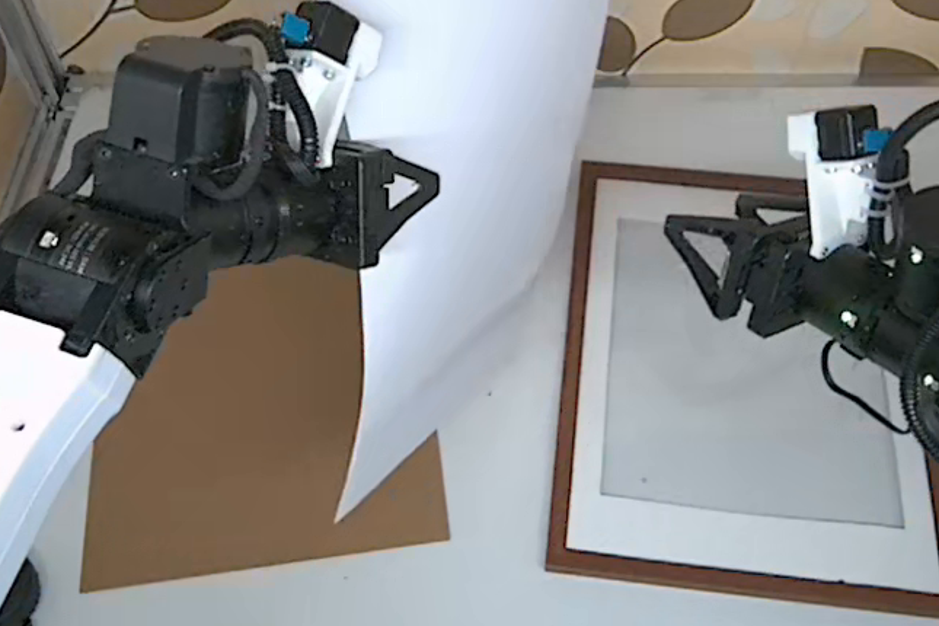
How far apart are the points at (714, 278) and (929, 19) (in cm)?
66.7
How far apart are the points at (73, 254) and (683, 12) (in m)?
0.860
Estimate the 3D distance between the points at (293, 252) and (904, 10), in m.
0.858
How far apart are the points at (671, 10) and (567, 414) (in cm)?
48.4
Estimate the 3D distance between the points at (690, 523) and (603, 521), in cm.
7.3
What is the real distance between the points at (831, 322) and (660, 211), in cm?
46.3
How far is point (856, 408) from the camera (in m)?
0.681
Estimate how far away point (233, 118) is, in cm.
53.3
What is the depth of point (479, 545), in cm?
89.6
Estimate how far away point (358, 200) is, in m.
0.585
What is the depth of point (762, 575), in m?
0.874
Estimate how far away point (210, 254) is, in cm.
52.0
